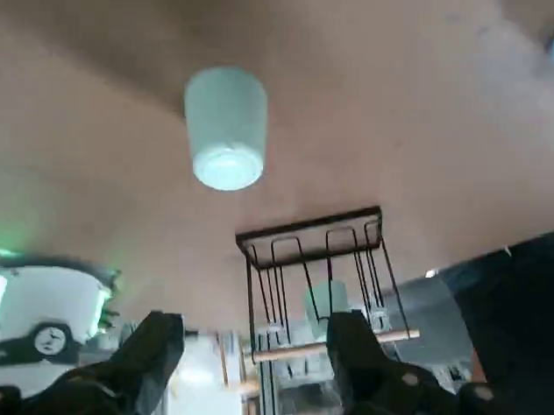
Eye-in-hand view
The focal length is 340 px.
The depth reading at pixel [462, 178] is 45.9 cm.
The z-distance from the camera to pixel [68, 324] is 51.0 cm.
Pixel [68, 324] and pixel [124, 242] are 15.0 cm apart.
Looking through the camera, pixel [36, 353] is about 46.2 cm away.
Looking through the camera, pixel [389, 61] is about 29.4 cm away.
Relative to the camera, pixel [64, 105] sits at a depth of 29.7 cm.
